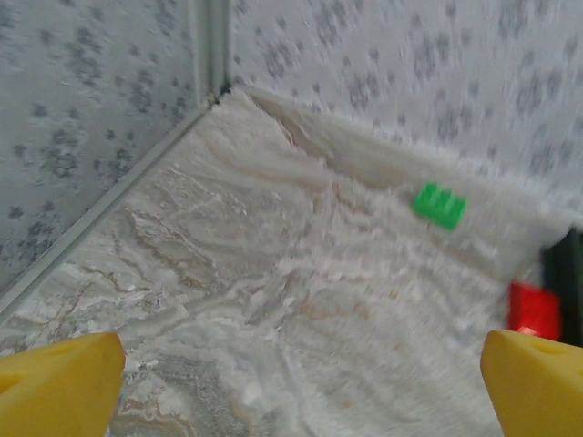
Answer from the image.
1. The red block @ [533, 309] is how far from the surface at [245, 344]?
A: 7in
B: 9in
B: 9in
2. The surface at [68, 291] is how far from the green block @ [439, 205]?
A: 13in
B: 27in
A: 13in
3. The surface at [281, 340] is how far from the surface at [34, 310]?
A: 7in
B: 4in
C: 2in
A: 7in
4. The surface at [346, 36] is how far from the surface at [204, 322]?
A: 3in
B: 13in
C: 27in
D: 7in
B: 13in
